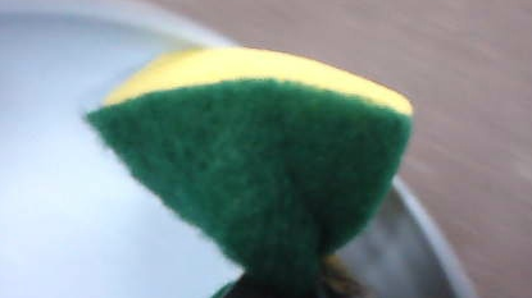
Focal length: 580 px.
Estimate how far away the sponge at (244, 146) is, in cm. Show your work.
Real size: about 3.9 cm
Opposite edges: (184, 218), (317, 62)
Apparent size = sqrt((317 - 184)^2 + (218 - 62)^2) = 205 px
Depth = focal length * real size / apparent size = 580 * 3.9 / 205 = 11.0 cm
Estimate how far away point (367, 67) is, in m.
0.430
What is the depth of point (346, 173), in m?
0.111
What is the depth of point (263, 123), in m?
0.104
